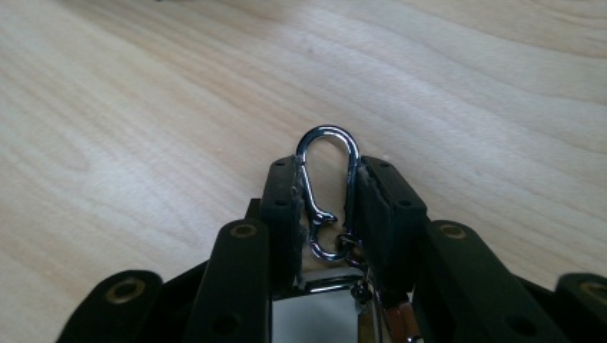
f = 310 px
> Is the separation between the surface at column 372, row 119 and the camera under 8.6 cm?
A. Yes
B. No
B. No
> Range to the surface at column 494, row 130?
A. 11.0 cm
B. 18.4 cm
A. 11.0 cm
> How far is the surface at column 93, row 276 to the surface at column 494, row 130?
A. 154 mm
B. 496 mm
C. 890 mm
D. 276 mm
A. 154 mm
